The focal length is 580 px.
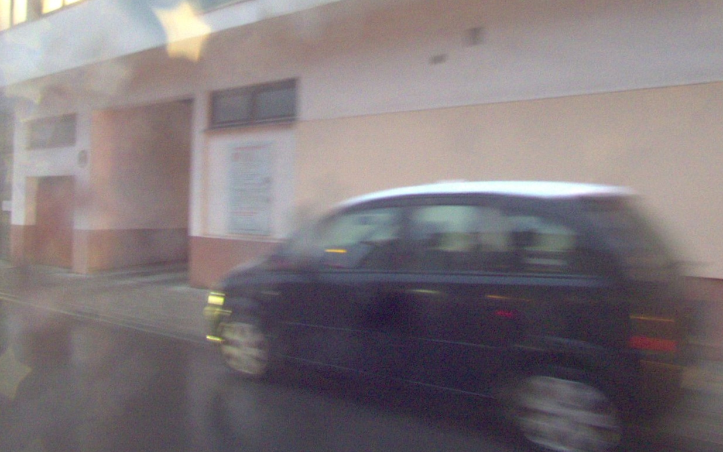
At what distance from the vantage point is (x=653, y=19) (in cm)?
626

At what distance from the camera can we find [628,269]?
351 cm

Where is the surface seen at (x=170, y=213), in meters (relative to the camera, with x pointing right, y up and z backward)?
(-4.67, 0.28, -13.84)

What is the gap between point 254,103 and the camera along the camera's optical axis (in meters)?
9.41

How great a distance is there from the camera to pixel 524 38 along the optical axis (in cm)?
698

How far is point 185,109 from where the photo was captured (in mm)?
14071

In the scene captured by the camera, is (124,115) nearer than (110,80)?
No

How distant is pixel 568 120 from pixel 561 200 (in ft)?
10.5

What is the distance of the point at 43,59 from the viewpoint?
11.5m

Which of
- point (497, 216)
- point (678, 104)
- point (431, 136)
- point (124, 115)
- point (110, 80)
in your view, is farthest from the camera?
point (124, 115)

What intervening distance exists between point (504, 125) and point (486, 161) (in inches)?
18.5

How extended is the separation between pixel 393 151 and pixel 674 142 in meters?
3.18

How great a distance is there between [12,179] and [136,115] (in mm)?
4870

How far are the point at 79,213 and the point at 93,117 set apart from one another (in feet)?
6.80

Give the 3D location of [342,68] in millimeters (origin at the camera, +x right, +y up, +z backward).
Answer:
(-290, 2214, -8368)

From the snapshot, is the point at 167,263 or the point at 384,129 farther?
the point at 167,263

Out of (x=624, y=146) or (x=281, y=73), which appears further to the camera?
(x=281, y=73)

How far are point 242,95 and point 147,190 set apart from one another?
4943mm

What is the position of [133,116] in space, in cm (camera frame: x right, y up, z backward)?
(-526, 243, -1281)

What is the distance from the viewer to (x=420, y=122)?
25.3 ft

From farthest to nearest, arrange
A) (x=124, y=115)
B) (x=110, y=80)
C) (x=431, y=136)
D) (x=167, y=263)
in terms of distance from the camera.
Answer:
1. (x=167, y=263)
2. (x=124, y=115)
3. (x=110, y=80)
4. (x=431, y=136)

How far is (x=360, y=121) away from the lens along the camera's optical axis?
8.17m

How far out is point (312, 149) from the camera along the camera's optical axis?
8.65 meters
